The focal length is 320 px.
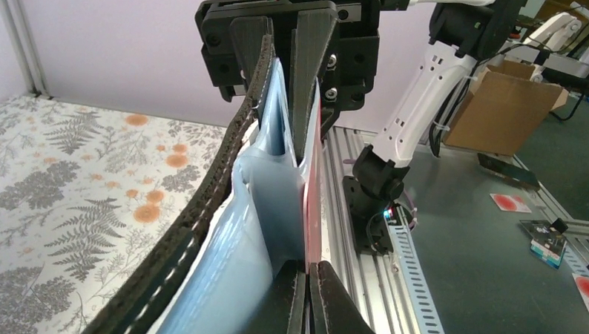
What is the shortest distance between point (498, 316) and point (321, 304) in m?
0.594

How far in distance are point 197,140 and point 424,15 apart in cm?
58.1

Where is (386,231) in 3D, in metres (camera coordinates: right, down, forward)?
(0.176, 0.122, 0.607)

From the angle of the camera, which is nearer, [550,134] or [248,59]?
[248,59]

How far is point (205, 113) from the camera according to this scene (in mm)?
844

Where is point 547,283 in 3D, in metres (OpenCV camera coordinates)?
(0.475, 0.218, 0.588)

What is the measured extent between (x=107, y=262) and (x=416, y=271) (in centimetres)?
49.3

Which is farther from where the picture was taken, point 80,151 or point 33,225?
point 80,151

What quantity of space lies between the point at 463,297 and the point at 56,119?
865 mm

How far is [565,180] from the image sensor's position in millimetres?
2429

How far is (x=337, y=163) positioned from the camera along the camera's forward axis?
29.48 inches

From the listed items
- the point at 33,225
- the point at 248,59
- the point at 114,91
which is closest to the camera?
the point at 248,59

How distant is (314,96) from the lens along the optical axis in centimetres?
14.2

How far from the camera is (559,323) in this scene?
0.525 meters

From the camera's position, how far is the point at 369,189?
56.4 cm

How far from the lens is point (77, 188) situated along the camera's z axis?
559 millimetres

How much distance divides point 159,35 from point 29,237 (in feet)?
1.564

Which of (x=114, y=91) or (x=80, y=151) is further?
(x=114, y=91)

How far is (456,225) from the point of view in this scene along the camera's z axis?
666mm

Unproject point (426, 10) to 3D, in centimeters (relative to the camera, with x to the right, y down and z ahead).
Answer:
(29.3, -34.8, 69.6)

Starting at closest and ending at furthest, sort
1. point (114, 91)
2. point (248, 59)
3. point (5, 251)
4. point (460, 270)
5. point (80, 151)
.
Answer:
point (248, 59) → point (5, 251) → point (460, 270) → point (80, 151) → point (114, 91)

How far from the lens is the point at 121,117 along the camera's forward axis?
735mm

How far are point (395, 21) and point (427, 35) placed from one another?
0.085m
